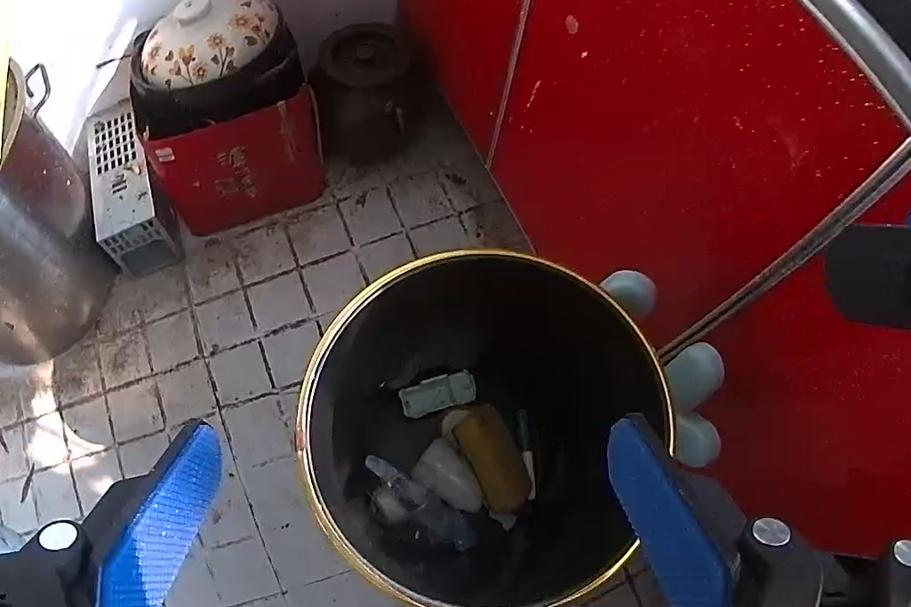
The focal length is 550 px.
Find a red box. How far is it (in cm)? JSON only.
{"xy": [239, 162], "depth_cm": 81.4}
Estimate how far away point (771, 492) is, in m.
0.42
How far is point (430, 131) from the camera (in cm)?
105.5
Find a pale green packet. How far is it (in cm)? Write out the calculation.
Pixel: (435, 393)
Opposite edges: (402, 404), (474, 383)
Apparent size = sqrt((474 - 402)**2 + (404 - 383)**2) = 75 px
True size ~ 7.9 cm
Distance = focal length * true size / apparent size = 550 * 7.9 / 75 = 57.9 cm
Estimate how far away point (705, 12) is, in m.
0.33
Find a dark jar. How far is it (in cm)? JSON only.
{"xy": [368, 81], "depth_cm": 85.3}
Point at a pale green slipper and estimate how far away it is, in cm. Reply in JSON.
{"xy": [692, 386], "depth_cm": 40.1}
